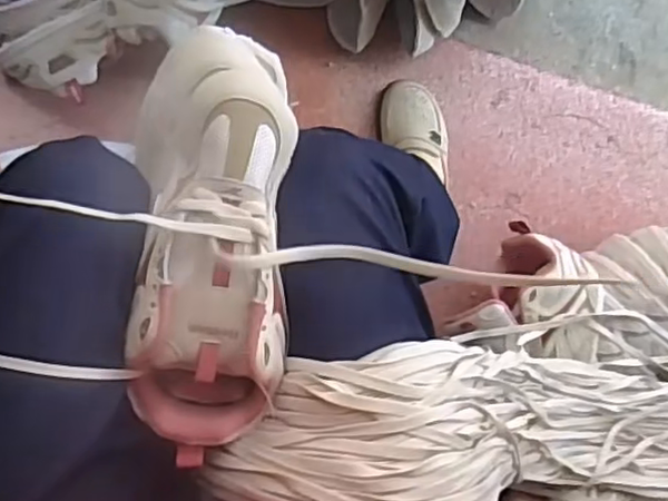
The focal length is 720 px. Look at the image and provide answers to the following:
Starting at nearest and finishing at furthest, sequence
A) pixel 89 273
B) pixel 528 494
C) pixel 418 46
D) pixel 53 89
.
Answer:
pixel 89 273
pixel 528 494
pixel 53 89
pixel 418 46

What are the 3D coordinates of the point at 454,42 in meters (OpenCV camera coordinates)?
(0.170, -0.293, 1.020)

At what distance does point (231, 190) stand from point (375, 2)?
23.56 inches

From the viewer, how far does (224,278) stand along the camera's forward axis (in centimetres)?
43.5

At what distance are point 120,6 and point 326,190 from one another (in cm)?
45.3

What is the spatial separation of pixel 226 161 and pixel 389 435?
194 millimetres

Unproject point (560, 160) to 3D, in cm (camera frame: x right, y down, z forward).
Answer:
(31.7, -12.6, 101.4)

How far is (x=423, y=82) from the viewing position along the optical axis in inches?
39.02

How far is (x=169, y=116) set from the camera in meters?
0.490

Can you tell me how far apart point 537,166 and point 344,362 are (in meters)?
0.648

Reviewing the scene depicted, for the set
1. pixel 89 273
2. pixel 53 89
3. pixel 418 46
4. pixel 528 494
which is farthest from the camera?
pixel 418 46

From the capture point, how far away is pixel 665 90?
108.3cm

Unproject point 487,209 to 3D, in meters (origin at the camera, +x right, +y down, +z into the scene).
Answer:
(0.207, -0.055, 0.978)

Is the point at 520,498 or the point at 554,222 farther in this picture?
the point at 554,222

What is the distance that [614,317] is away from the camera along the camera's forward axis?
84.6cm

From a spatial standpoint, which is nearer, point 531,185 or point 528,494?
point 528,494

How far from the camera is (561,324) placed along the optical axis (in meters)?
0.822

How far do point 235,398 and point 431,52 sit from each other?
0.671m

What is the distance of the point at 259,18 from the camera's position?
3.164 feet

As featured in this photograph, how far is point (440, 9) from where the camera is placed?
3.066 feet

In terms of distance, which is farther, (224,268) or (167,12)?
(167,12)

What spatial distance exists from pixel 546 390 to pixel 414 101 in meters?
0.410

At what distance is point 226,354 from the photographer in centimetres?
43.6
